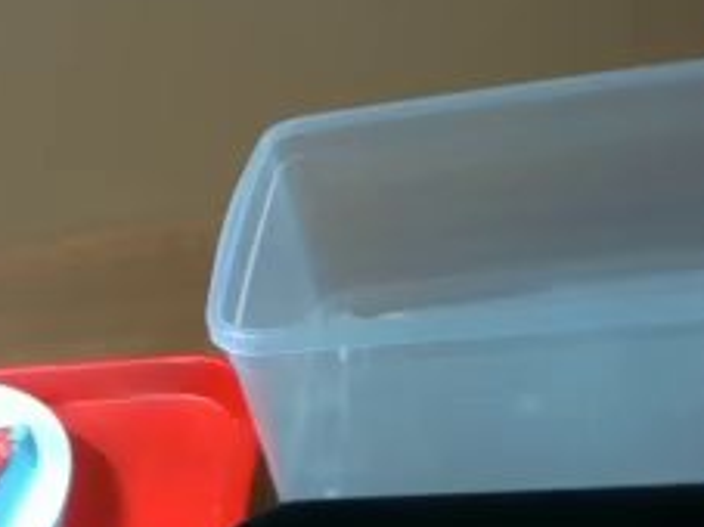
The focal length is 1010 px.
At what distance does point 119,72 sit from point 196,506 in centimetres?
30.2

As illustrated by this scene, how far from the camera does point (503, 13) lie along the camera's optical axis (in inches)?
22.85

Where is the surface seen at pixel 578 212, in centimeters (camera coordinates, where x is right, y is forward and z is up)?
(9.8, 45.5, 2.3)

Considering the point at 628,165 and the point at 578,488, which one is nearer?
the point at 578,488

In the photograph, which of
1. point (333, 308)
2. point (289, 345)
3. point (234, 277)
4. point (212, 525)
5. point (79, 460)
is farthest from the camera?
point (333, 308)

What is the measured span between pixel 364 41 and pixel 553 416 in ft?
1.092

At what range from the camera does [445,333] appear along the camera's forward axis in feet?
0.967

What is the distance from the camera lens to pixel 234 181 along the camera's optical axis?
62.6 centimetres

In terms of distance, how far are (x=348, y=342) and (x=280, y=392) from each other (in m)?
0.030

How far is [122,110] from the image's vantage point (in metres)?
0.602

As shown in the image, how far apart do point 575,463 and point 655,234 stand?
0.170 m

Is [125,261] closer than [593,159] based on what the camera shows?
No

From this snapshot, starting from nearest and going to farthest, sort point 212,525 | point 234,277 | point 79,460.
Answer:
point 234,277, point 212,525, point 79,460

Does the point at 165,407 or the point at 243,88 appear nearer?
the point at 165,407

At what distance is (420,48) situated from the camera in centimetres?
58.8

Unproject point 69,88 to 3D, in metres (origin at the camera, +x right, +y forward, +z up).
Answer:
(-0.172, 0.595, 0.107)

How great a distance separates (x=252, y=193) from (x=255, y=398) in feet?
0.313

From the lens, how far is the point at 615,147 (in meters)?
0.437

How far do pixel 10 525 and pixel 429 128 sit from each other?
235mm

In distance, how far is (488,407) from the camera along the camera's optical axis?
30.7cm

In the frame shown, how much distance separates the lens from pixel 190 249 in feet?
1.939

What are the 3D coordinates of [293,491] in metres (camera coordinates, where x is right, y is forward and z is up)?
(-0.020, 0.337, -0.075)

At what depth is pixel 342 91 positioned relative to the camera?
600 millimetres
